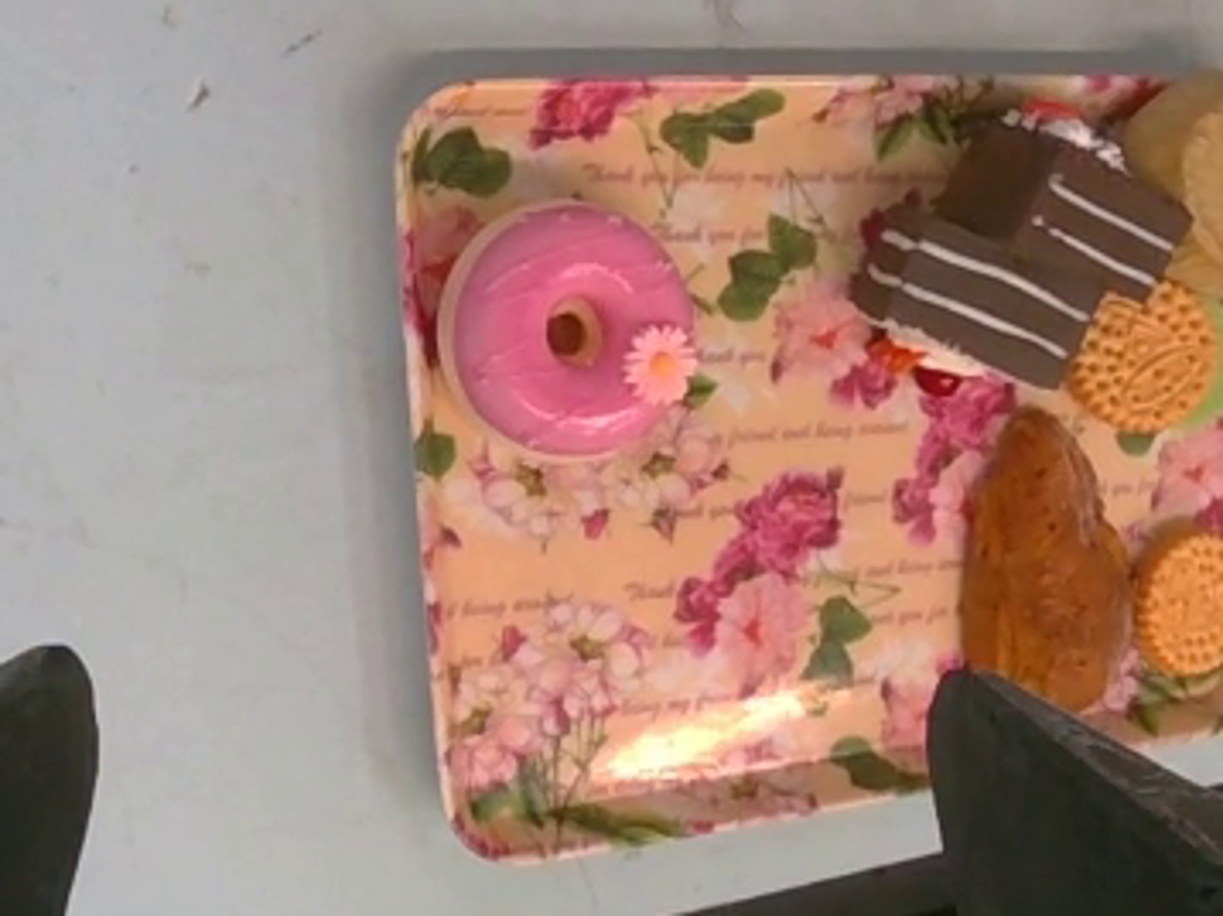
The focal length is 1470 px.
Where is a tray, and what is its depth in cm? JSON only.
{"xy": [688, 675], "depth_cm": 43.3}
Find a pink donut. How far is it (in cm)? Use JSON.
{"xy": [568, 281], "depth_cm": 37.9}
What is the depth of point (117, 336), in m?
0.376
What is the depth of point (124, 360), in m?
0.377
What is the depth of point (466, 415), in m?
0.395
